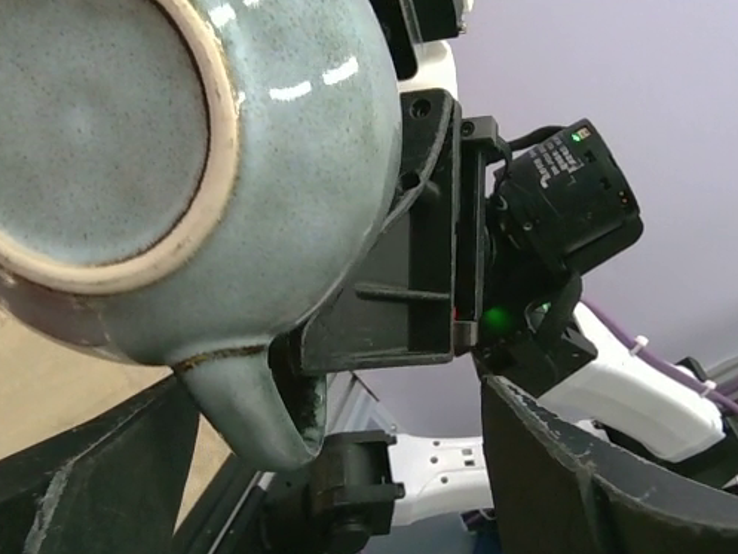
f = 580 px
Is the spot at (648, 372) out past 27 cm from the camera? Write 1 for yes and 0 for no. 1
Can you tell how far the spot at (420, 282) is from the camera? Around 21.2 cm
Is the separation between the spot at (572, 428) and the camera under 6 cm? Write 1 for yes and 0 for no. 0
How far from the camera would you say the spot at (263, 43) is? Around 8.8 cm
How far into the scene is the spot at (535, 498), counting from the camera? Around 10.2 cm
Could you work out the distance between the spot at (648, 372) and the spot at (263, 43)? Around 38.9 cm
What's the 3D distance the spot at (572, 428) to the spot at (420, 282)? Around 11.1 cm
